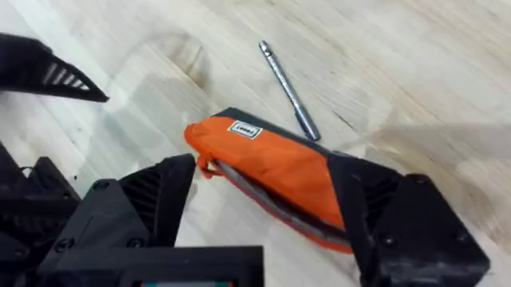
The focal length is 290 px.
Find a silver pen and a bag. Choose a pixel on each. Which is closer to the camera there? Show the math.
Silver pen: pixel (289, 91), depth ~ 35.5 cm
Bag: pixel (271, 172), depth ~ 27.5 cm
Depths: 27.5 < 35.5
Answer: bag
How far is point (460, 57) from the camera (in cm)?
29.7
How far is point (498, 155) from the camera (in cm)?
28.7
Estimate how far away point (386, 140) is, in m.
0.32
